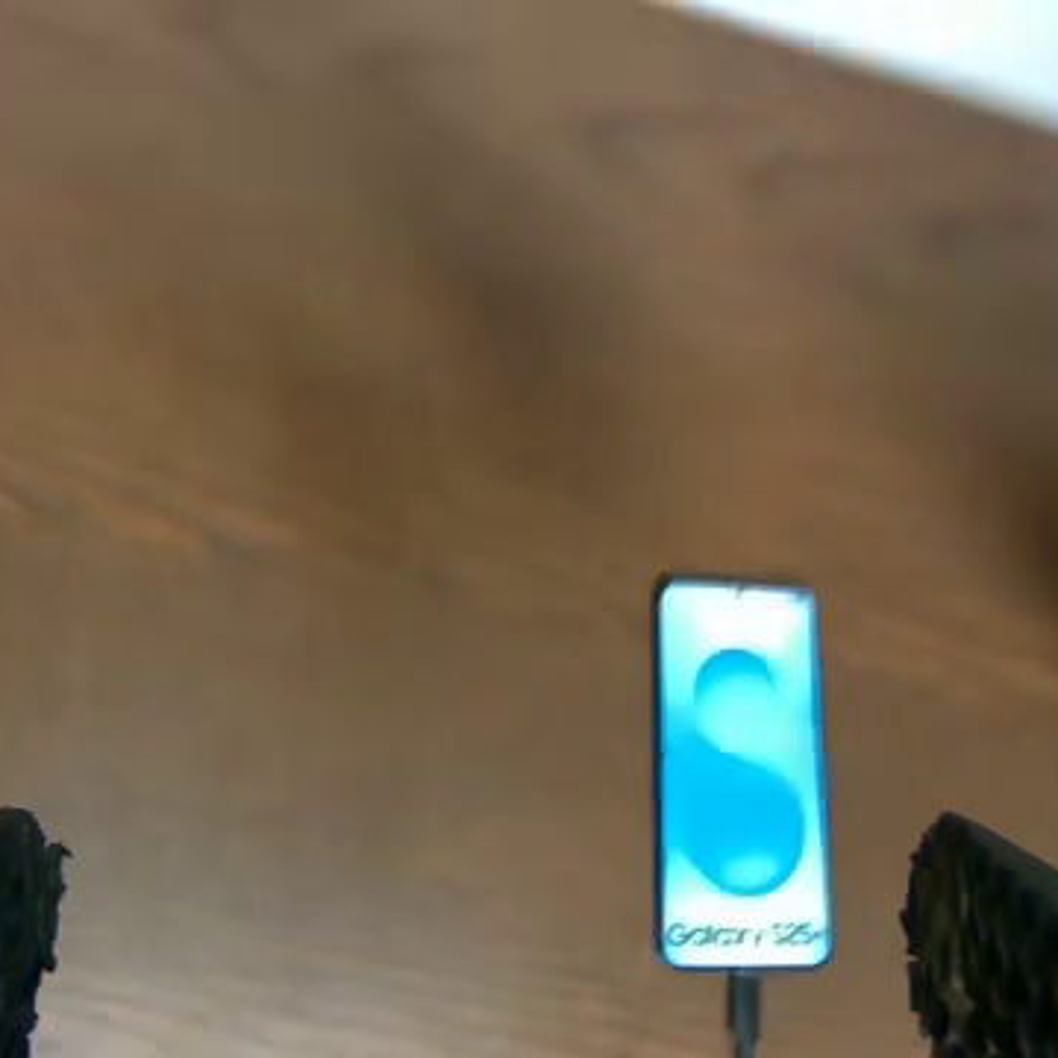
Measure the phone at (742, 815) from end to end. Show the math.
Real size ≈ 15.9 cm
Edges: (740, 582), (744, 967)
Apparent size = √((744 - 740)² + (967 - 582)²) = 385 px
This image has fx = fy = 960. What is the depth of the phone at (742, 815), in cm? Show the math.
Depth = focal length × real size / apparent size = 960 × 15.9 / 385 = 39.6 cm
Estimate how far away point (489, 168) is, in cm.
46.2
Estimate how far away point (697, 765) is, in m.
0.400
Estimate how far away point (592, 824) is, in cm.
39.1
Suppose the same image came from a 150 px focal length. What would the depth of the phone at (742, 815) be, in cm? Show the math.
Depth = focal length × real size / apparent size = 150 × 15.9 / 385 = 6.2 cm
